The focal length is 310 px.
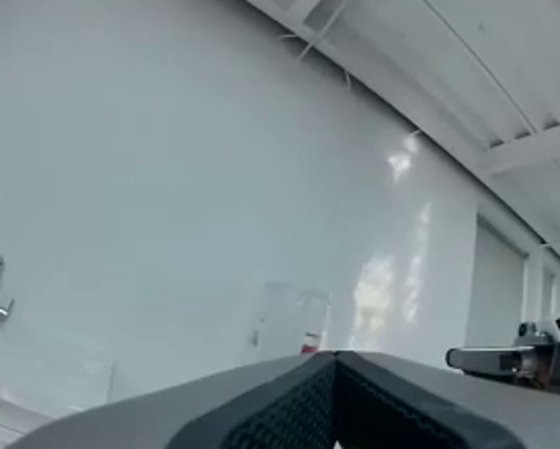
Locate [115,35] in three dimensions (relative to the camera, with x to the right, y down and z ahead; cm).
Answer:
(-83.5, -90.1, 131.6)

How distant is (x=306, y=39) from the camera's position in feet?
5.48

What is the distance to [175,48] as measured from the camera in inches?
57.01

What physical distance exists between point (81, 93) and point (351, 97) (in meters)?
1.57

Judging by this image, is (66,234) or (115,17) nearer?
(66,234)

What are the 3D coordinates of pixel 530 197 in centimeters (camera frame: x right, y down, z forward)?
(260.5, -25.3, 259.8)

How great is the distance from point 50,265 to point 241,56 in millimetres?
1381

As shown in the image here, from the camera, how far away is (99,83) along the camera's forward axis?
127.3cm

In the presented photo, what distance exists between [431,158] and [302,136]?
3.913 ft

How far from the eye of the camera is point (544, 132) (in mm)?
1755

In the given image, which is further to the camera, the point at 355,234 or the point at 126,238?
the point at 355,234

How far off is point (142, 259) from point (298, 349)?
732 millimetres

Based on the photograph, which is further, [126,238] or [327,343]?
[327,343]

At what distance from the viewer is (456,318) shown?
209.6cm

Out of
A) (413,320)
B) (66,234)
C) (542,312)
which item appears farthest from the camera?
(542,312)

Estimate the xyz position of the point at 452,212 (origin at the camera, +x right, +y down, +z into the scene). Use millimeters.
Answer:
(1379, -88, 2243)

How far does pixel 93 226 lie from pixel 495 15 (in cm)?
222.7

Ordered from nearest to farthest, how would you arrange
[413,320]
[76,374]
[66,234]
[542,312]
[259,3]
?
[76,374]
[66,234]
[259,3]
[413,320]
[542,312]

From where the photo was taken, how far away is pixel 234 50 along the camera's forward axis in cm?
159.6

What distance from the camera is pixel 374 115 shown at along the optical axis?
2005 millimetres

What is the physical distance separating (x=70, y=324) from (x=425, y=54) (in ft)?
7.70

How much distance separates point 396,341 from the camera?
71.09 inches

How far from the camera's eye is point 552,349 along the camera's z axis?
0.27 metres
